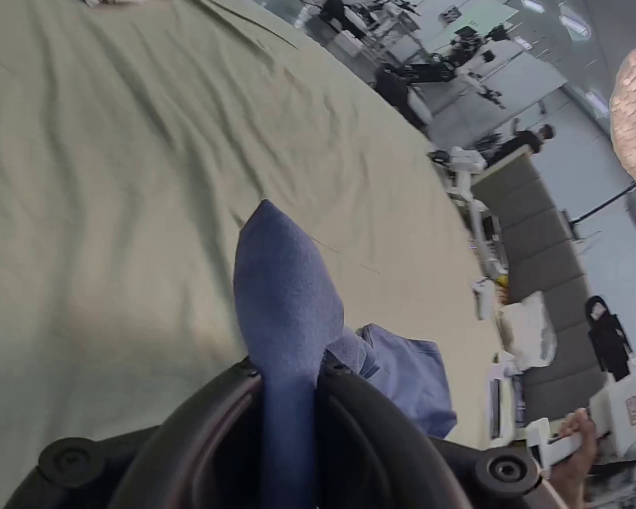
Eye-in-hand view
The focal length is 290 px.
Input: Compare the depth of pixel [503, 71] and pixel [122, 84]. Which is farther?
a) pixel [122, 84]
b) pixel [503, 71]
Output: b
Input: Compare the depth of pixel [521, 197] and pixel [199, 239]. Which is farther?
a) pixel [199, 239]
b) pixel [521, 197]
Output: b
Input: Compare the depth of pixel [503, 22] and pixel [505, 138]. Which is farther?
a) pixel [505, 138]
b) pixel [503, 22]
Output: a
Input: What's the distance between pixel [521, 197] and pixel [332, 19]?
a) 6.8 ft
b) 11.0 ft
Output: b
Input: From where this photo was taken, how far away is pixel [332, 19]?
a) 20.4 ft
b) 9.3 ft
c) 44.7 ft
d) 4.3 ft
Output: b
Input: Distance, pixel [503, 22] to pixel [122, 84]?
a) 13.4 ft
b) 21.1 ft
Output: a
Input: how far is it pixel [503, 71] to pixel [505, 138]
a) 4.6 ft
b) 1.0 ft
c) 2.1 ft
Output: a
